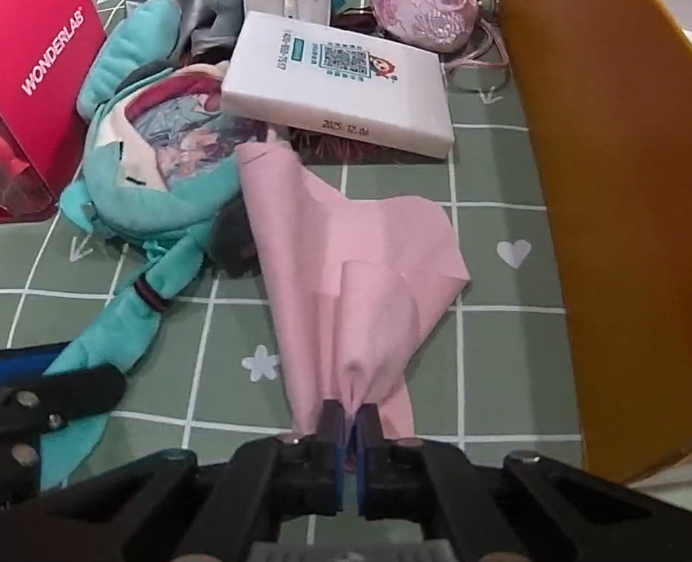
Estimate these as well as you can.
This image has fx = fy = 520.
Input: Depth estimate for the pink brocade drawstring bag at pixel 424,6, please.
Output: 24.8 cm
Input: The pink cloth at pixel 361,269 — depth?
Output: 17.3 cm
Input: Say how far the white box at pixel 340,83 is from the red Wonderlab case at pixel 3,52.
Output: 14.8 cm
Input: Is distance camera to the red Wonderlab case at pixel 3,52 smaller than 9 cm?
Output: No
Input: What is the distance between the camera and the white box at pixel 340,83?
Output: 20.7 cm
Input: Camera distance of the orange bin at pixel 641,171?
Output: 11.8 cm
Input: is the point at 282,162 behind the point at 580,484 depth-wise
Output: Yes
